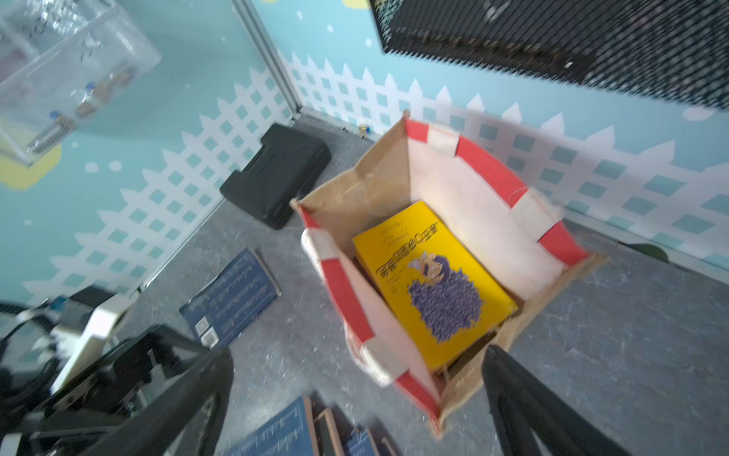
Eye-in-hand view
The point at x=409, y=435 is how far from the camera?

Approximately 37.3cm.

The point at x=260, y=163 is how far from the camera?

Approximately 62.9cm.

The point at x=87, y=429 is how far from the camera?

Approximately 21.8cm.

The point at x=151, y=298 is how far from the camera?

Approximately 60.9cm.

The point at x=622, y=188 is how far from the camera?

Approximately 39.3cm.

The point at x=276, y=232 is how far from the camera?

Approximately 60.7cm.

